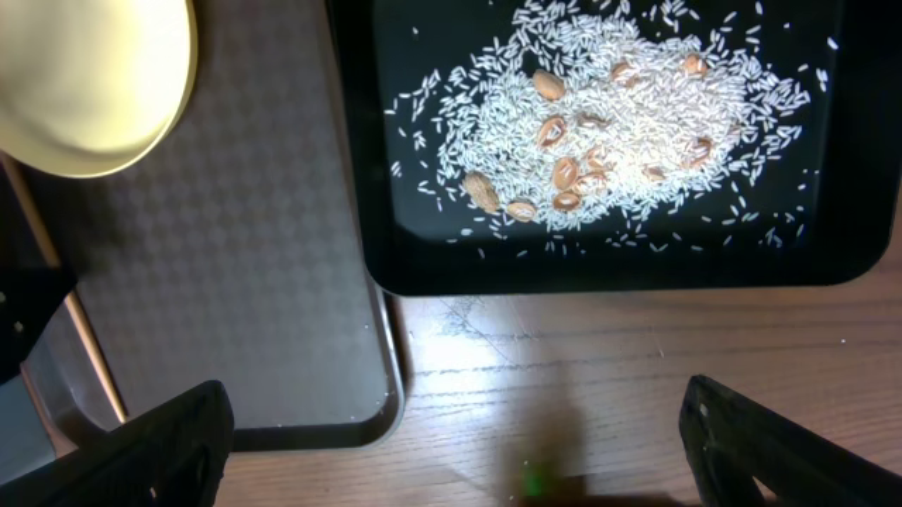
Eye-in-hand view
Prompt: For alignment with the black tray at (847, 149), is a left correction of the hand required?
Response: Nope

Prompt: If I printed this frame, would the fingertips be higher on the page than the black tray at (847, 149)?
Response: Nope.

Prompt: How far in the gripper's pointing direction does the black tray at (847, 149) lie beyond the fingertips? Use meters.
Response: Only counting the approach direction, the black tray at (847, 149) is forward of the fingertip plane by 0.174 m.

